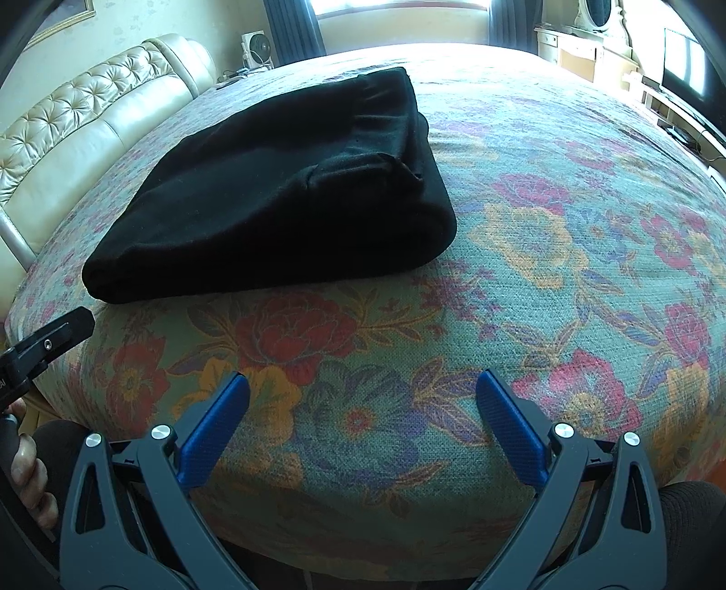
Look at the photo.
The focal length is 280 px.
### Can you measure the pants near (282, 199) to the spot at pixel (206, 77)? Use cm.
Approximately 190.4cm.

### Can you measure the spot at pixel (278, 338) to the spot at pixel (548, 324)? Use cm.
Approximately 14.4cm.

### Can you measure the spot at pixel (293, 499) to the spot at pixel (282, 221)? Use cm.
Approximately 13.0cm.

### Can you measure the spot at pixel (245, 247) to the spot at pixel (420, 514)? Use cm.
Approximately 15.0cm.

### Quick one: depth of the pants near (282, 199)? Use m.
Approximately 0.128m.

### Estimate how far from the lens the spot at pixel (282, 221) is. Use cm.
Approximately 13.0cm.

